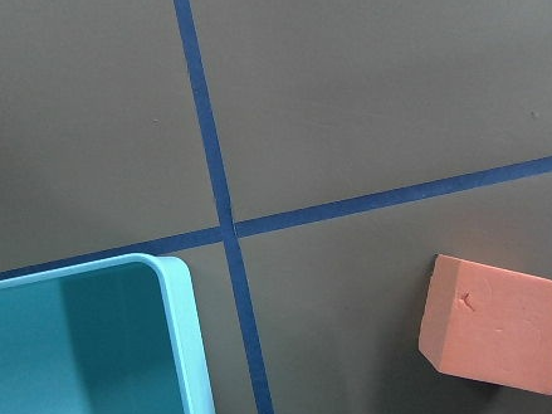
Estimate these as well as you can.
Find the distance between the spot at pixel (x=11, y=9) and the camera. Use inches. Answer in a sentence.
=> The camera is separated from the spot at pixel (x=11, y=9) by 14.8 in.
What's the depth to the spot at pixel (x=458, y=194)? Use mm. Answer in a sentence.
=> The camera sees the spot at pixel (x=458, y=194) at a depth of 367 mm.
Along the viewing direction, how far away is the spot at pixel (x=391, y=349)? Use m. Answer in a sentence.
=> The spot at pixel (x=391, y=349) has a depth from the camera of 0.368 m.
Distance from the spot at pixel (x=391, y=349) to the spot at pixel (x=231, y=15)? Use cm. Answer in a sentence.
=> Measured in 3D, the distance from the spot at pixel (x=231, y=15) to the spot at pixel (x=391, y=349) is 23.4 cm.
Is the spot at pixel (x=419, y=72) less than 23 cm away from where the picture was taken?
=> No.
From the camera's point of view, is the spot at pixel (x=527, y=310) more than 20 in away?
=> No.
